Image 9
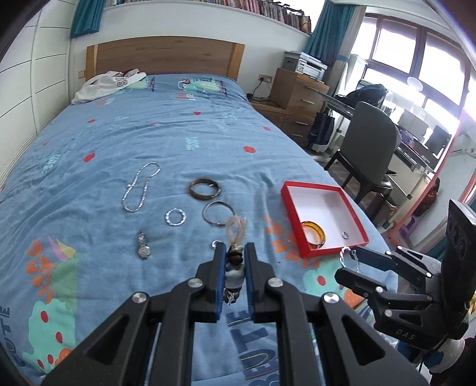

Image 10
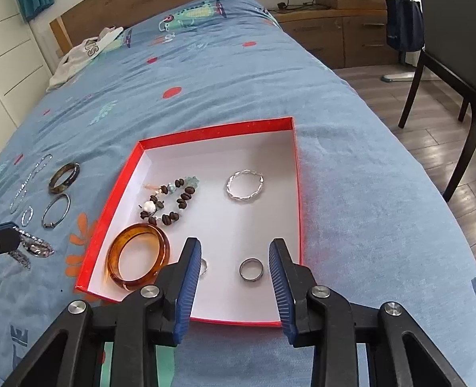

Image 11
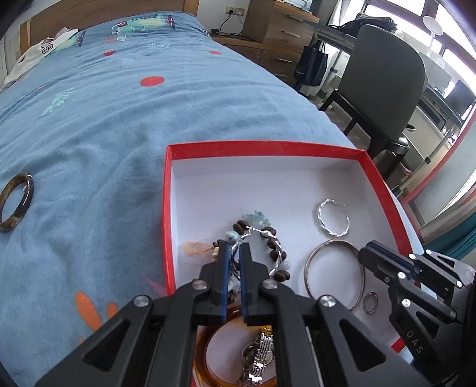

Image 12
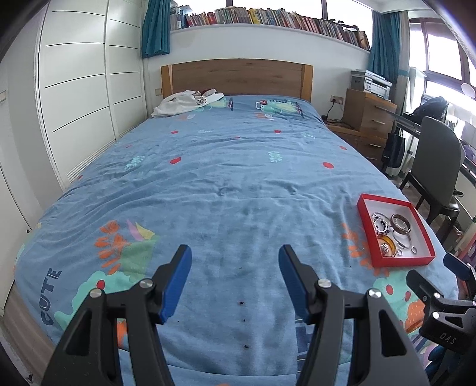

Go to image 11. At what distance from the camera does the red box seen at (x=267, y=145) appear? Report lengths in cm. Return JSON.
{"answer_cm": 15.0}
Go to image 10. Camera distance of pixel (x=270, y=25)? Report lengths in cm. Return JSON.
{"answer_cm": 85.1}
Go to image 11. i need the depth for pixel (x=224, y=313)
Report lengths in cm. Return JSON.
{"answer_cm": 6.4}
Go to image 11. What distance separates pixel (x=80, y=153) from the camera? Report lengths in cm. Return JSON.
{"answer_cm": 14.7}
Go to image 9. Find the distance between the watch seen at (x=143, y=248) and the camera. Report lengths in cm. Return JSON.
{"answer_cm": 29.4}
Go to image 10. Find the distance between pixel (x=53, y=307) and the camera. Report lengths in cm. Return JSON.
{"answer_cm": 21.4}
